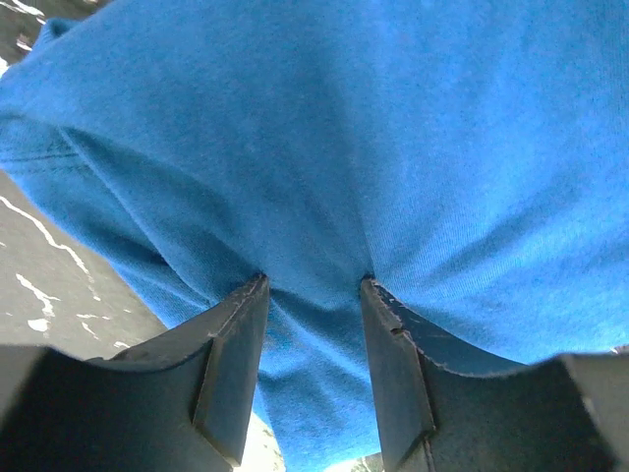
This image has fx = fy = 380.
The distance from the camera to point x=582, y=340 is 15 cm.
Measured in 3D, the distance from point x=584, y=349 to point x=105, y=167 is 19 cm.
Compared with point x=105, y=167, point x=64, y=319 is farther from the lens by 4 cm.
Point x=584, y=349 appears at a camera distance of 16 cm.
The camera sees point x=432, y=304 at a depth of 15 cm.
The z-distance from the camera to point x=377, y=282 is 14 cm.
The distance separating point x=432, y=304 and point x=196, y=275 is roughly 9 cm.
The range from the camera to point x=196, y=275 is 13 cm.
